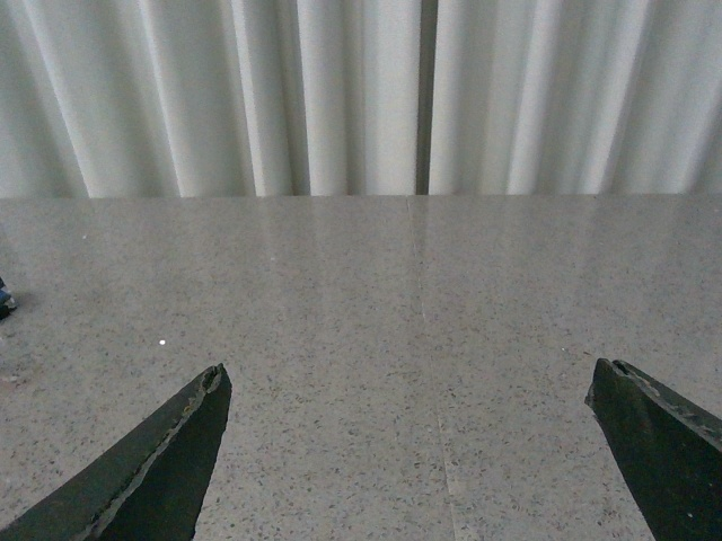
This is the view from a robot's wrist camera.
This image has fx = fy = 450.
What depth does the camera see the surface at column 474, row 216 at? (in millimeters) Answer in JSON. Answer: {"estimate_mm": 603}
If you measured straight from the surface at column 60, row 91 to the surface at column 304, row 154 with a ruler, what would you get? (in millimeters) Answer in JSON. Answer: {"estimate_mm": 343}
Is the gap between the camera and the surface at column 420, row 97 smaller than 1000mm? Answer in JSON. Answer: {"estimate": true}
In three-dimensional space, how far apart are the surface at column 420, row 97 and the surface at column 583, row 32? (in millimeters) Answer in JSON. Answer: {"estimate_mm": 227}
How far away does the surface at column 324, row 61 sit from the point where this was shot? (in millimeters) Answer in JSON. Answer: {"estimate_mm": 601}
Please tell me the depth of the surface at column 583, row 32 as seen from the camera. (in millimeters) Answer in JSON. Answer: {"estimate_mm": 590}
